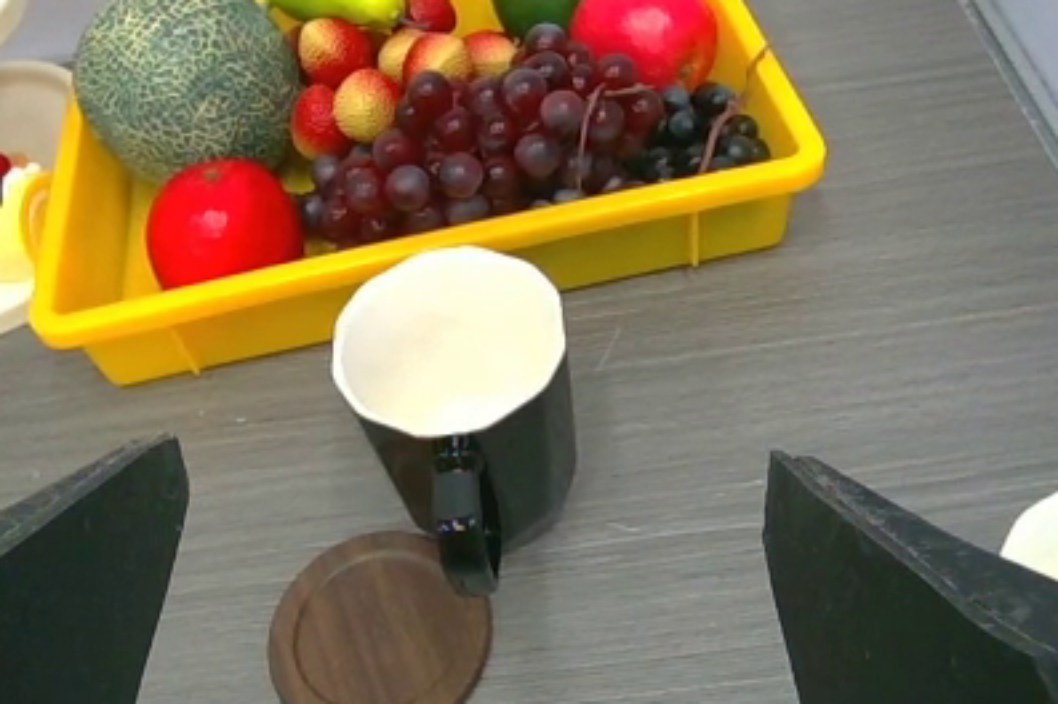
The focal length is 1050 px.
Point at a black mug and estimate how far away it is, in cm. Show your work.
Pixel: (449, 342)
Endpoints: (404, 263), (551, 520)
Apparent size = √((551 - 404)² + (520 - 263)²) = 296 px
True size ≈ 11.5 cm
Depth = focal length · true size / apparent size = 1050 · 11.5 / 296 = 40.8 cm
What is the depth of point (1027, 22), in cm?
63.5
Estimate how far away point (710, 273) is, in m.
0.514
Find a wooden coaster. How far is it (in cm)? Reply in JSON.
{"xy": [379, 654], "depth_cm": 40.7}
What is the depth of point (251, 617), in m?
0.431
